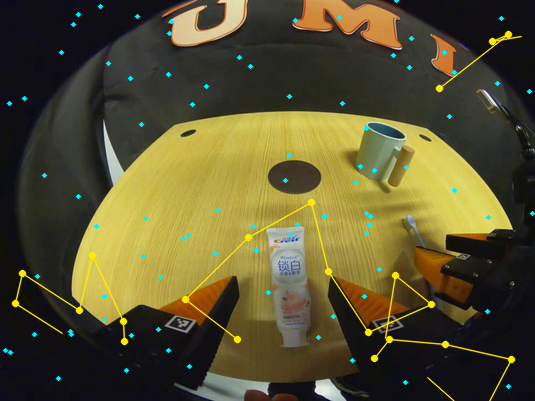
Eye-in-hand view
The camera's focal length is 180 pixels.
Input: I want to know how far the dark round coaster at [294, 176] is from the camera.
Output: Estimated at 310 mm.
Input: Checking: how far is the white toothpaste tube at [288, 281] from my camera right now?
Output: Around 169 mm.
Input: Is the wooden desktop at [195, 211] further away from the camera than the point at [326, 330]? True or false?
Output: true
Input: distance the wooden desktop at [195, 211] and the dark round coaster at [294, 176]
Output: They're about 183 mm apart.
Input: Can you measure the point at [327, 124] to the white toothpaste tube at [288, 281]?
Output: Roughly 489 mm.
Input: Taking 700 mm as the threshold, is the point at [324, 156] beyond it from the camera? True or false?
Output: false
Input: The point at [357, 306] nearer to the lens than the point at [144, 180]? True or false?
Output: true
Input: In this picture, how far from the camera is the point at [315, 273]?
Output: I'd say 189 mm.
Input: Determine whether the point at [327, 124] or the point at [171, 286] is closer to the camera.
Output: That would be the point at [171, 286].
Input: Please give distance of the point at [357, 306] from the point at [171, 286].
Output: It's about 222 mm.
